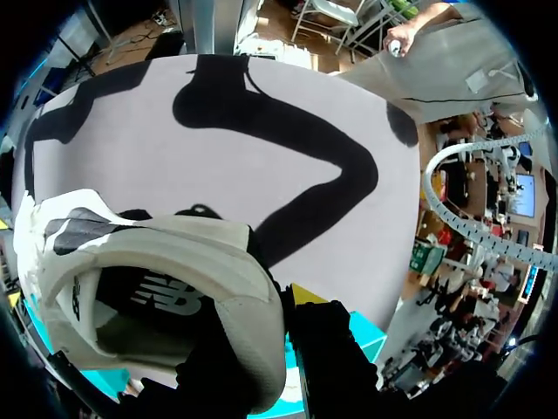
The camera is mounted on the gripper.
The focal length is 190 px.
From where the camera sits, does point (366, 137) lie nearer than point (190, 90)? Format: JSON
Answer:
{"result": false}
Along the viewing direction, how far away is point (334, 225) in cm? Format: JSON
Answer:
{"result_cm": 40.6}
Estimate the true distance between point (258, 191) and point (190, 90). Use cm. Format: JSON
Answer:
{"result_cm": 26.4}
